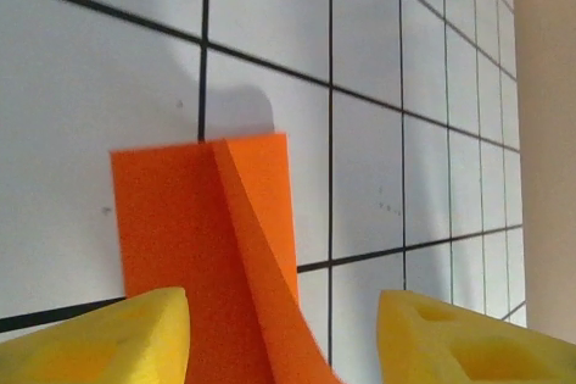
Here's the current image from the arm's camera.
Hey, is the orange sheet at (205, 210) within 20 cm of your fingertips right now? Reply YES or NO. Answer: YES
